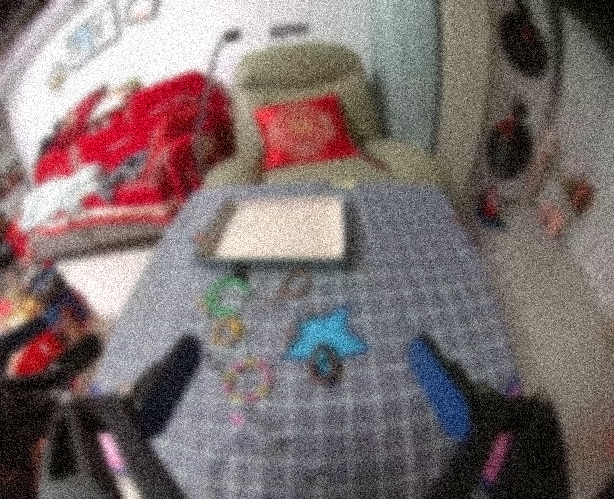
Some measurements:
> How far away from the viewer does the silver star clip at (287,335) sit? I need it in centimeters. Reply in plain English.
The silver star clip at (287,335) sits 36.4 centimeters from the camera.
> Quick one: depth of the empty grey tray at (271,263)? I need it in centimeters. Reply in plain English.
Along the camera's viewing axis, the empty grey tray at (271,263) is 45.0 centimeters out.
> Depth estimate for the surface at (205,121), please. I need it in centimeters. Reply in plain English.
The surface at (205,121) sits 125.3 centimeters from the camera.
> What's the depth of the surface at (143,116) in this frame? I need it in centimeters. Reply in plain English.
The estimated depth of the surface at (143,116) from the camera is 128.6 centimeters.
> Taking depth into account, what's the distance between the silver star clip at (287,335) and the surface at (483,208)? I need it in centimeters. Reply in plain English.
The surface at (483,208) lies at a distance from the silver star clip at (287,335) of about 157.2 centimeters.
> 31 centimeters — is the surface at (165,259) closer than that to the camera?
nope
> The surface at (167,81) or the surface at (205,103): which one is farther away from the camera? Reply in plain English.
Depth comparison of the surface at (167,81) and the surface at (205,103): the farther is the surface at (167,81).
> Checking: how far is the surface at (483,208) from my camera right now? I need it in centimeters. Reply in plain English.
The range from the camera to the surface at (483,208) is 130.6 centimeters.
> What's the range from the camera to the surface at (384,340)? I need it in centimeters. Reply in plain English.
In this image, the depth of the surface at (384,340) is roughly 34.4 centimeters.
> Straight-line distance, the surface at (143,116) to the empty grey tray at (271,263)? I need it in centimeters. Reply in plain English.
distance from the surface at (143,116) to the empty grey tray at (271,263) is roughly 170.7 centimeters
